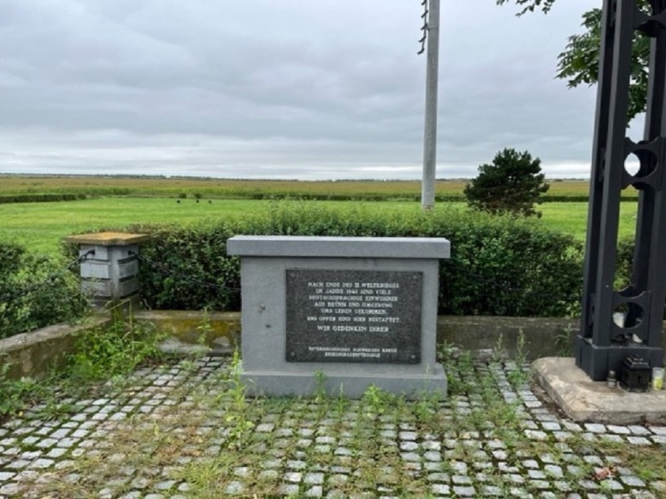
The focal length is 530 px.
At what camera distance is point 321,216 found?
6.15 m

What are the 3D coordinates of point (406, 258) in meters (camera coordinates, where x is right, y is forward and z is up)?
(0.63, 4.53, -0.08)

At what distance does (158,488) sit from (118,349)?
2.54m

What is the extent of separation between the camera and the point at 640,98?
6.44 metres

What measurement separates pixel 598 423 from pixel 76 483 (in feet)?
12.0

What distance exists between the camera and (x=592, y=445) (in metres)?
3.68

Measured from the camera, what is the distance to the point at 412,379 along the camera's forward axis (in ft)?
15.1

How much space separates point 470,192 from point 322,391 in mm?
14042

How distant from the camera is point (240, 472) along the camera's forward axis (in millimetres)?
3312

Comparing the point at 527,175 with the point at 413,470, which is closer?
the point at 413,470

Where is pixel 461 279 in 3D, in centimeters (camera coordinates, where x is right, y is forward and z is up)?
(143, 586, -33)

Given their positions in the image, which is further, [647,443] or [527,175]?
[527,175]

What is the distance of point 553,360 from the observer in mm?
4974

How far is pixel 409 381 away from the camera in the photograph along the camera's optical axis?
15.1 feet

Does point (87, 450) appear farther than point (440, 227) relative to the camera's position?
No

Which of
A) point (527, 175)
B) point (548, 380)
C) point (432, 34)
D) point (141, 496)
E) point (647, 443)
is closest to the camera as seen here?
point (141, 496)

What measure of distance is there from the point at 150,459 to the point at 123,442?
1.17 ft

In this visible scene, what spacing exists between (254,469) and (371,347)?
5.46 ft

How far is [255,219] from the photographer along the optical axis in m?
6.13

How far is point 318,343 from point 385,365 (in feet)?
2.06

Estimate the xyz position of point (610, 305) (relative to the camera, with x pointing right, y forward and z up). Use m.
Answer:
(2.33, 4.40, -0.47)

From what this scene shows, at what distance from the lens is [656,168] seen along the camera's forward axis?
4267 mm

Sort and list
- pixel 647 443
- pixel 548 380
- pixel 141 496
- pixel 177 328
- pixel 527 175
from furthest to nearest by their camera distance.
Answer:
pixel 527 175 → pixel 177 328 → pixel 548 380 → pixel 647 443 → pixel 141 496
